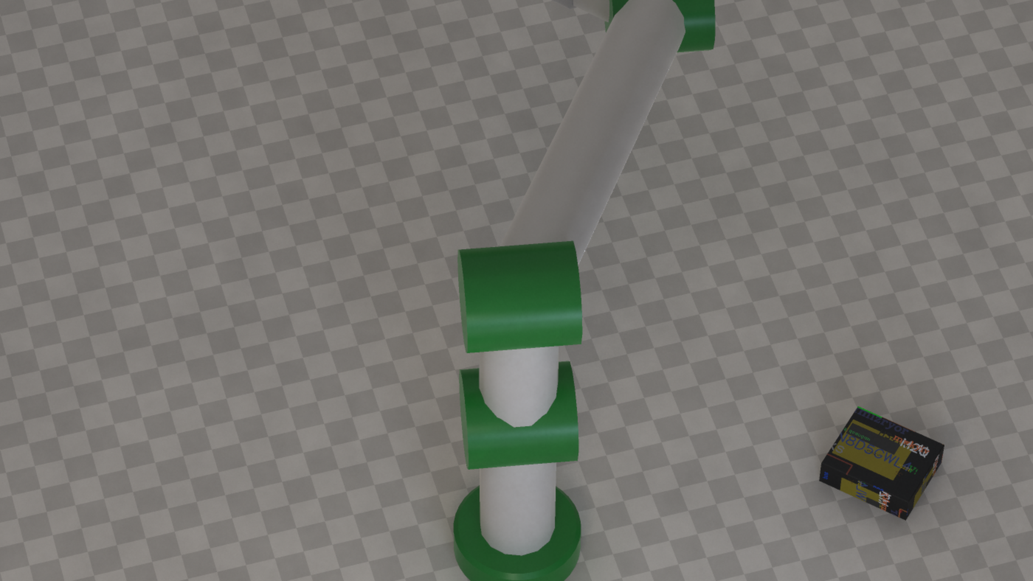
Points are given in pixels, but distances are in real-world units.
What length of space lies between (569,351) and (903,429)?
312 millimetres

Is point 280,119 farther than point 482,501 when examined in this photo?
Yes

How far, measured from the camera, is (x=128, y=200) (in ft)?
11.17

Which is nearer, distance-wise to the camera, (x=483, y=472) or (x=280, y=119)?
(x=483, y=472)

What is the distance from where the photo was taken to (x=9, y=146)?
3.44 meters

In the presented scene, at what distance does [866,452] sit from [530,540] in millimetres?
317

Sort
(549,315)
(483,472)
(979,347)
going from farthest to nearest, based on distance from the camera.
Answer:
(979,347) > (483,472) > (549,315)

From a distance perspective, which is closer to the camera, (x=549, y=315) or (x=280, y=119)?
(x=549, y=315)

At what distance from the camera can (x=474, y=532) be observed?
10.265ft

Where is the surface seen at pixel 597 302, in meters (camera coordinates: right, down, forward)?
(0.074, 0.011, 3.331)

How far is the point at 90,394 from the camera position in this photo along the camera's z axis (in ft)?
10.70

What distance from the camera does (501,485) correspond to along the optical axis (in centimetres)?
304.0

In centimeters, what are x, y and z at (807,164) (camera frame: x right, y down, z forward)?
(27.4, -11.8, 343.5)

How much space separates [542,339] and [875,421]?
18.17 inches

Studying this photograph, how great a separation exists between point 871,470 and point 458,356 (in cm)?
39.0

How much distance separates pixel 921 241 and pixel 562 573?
1.673ft

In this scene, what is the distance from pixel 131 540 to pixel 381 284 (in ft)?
1.16

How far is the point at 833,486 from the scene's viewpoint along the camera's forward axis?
320.1 cm

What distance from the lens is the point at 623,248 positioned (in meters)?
3.37

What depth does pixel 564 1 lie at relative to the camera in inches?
128.72

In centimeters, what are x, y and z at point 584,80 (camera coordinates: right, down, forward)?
(5.8, -18.0, 312.2)

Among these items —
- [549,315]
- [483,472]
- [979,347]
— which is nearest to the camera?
[549,315]

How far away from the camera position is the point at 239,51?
3521 millimetres
